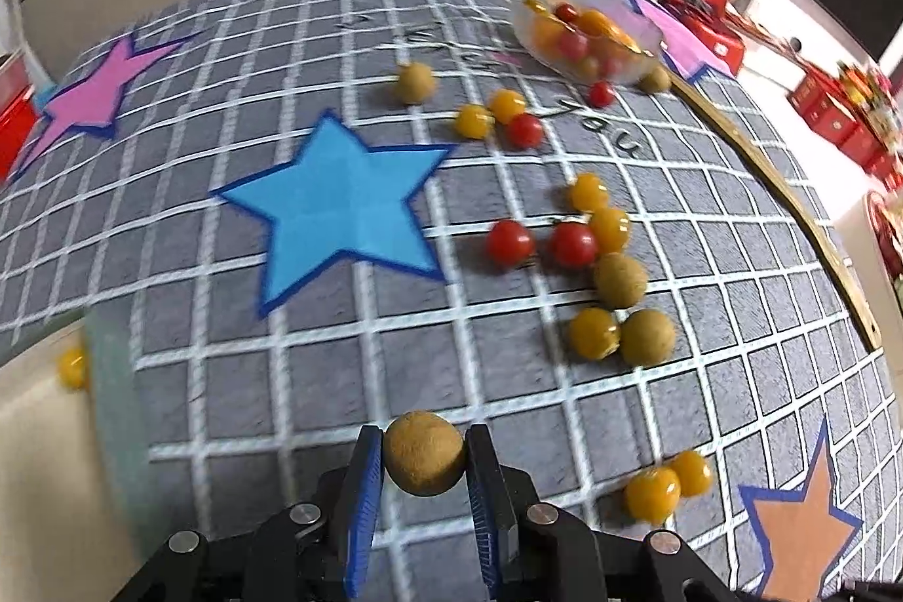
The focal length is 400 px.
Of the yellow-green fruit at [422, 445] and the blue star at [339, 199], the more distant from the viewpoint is the blue star.
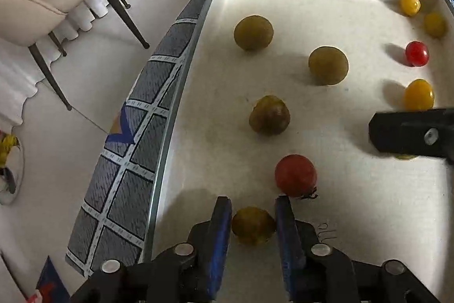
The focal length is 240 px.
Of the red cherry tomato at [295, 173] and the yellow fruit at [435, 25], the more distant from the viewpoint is the yellow fruit.
